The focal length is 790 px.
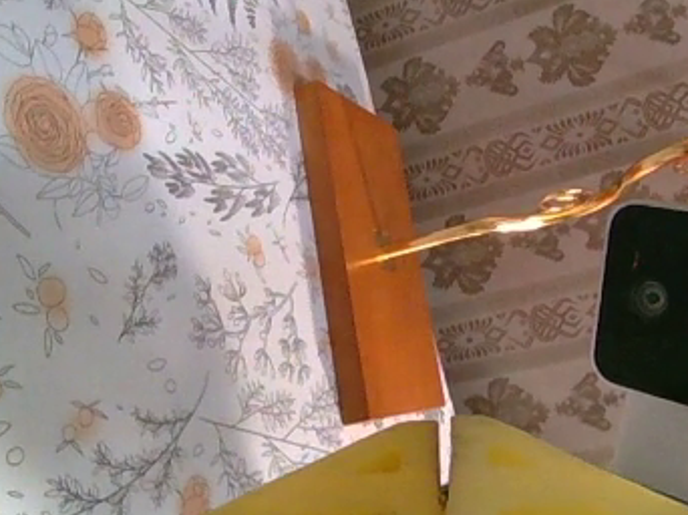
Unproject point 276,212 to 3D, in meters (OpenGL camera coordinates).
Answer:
(-0.037, 0.026, -0.450)

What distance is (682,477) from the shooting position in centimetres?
17.2

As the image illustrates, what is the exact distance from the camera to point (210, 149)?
405mm

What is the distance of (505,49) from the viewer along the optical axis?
2.069 ft

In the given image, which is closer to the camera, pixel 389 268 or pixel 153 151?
pixel 153 151

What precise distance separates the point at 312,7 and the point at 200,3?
15.0cm

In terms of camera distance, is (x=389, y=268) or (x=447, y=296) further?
(x=447, y=296)

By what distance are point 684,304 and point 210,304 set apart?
25.5 cm

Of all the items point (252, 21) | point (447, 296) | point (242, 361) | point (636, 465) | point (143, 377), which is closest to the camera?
point (636, 465)

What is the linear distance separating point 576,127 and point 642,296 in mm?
478

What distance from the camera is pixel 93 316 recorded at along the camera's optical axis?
1.024 feet

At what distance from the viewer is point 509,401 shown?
0.66 meters

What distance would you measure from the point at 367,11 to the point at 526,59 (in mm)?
151

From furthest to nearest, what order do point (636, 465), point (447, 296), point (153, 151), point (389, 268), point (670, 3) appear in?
point (447, 296), point (670, 3), point (389, 268), point (153, 151), point (636, 465)

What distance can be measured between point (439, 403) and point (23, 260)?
0.33 meters

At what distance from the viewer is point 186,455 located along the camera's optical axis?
1.116 feet

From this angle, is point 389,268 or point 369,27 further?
point 369,27

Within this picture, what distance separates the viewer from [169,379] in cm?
34.3

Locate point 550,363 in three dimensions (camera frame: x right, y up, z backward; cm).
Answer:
(16.9, -8.6, -64.0)

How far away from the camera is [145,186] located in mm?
355

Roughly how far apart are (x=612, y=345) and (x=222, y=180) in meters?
0.27

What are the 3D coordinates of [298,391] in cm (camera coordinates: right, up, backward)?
(-2.3, -7.0, -42.8)

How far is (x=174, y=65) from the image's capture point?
0.39 meters
